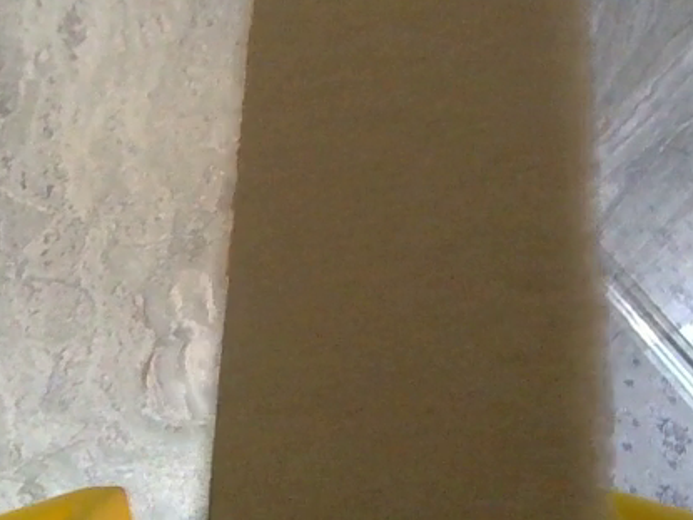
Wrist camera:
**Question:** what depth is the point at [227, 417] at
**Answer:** Approximately 2.6 inches.

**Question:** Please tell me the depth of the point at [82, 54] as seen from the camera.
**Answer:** Approximately 4.8 inches.

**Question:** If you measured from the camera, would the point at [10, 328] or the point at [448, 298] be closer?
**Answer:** The point at [448, 298].

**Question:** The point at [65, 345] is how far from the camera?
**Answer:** Approximately 7.6 inches.

